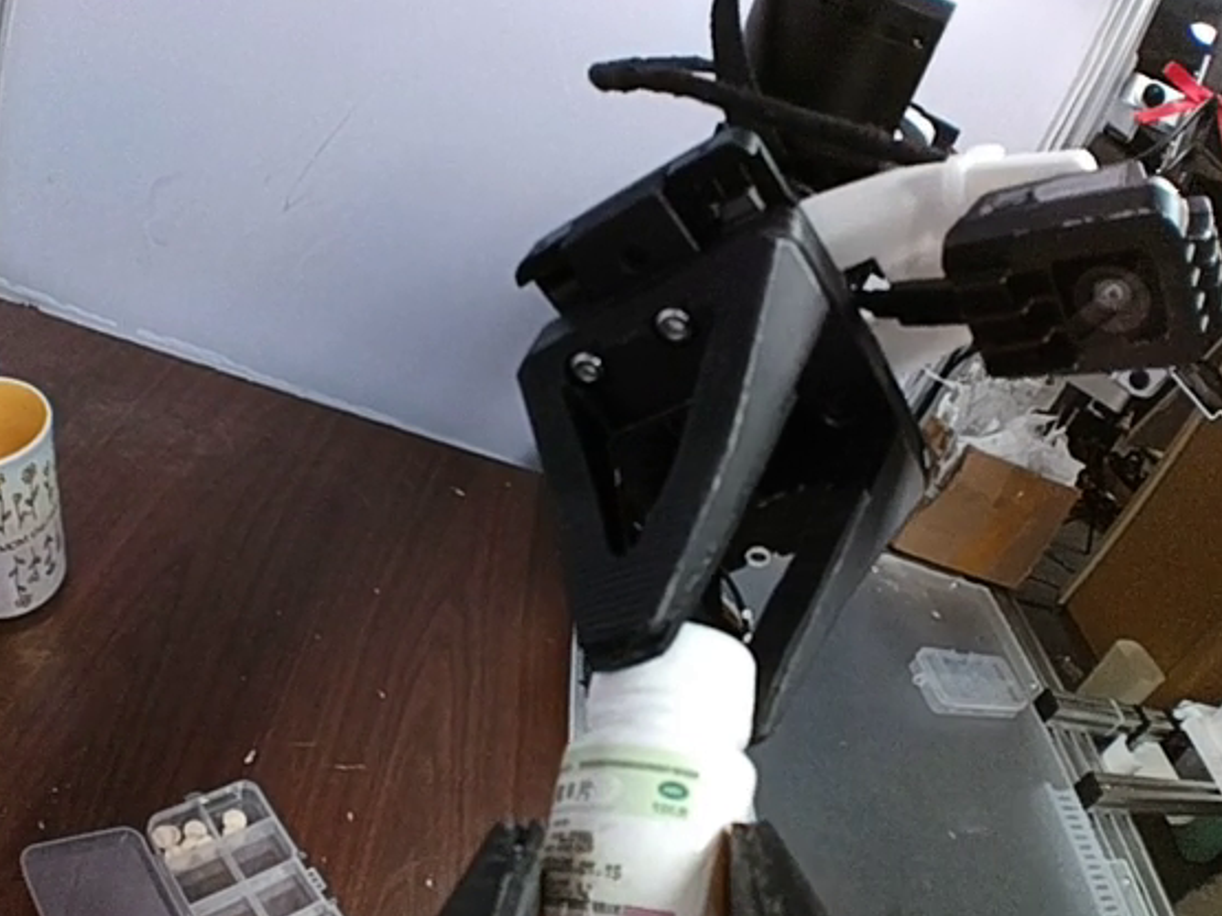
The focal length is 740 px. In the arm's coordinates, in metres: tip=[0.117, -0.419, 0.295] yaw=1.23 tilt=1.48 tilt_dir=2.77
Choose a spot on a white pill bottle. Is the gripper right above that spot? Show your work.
White pill bottle: at (657, 780)
Spot straight below the gripper: (633, 858)
Gap right in the image: about -0.003 m
Gap up in the image: about 0.002 m
Image right, in the arm's axes = (cos(yaw), sin(yaw)) = (cos(1.23), sin(1.23)) = (0.334, 0.942)
Image up, in the arm's axes = (-sin(yaw), cos(yaw)) = (-0.942, 0.334)
Move = gap right * image right + gap up * image up = -0.003 * (0.334, 0.942) + 0.002 * (-0.942, 0.334) = (-0.003, -0.002) m
Goal = tip + move = (0.117, -0.419) + (-0.003, -0.002) = (0.114, -0.421) m
Length of the move = sqrt((-0.003)^2 + (-0.002)^2) = 0.004 m
Lined up (within 0.02 m)? 0.004 < 0.02, so yes
